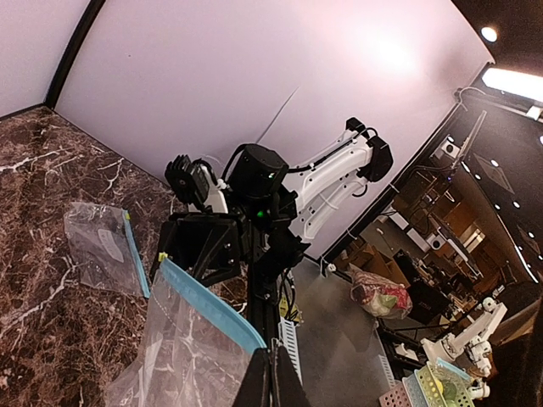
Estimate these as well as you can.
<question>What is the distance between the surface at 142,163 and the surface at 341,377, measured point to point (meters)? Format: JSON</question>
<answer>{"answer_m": 0.772}</answer>
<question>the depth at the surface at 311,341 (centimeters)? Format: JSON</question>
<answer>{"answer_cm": 61.2}</answer>
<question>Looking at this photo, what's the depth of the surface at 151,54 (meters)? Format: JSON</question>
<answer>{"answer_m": 0.659}</answer>
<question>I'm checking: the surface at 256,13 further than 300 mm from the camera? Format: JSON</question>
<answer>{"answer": true}</answer>
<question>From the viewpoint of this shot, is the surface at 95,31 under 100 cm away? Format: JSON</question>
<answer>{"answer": true}</answer>
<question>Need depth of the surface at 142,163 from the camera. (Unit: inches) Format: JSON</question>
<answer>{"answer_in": 31.2}</answer>
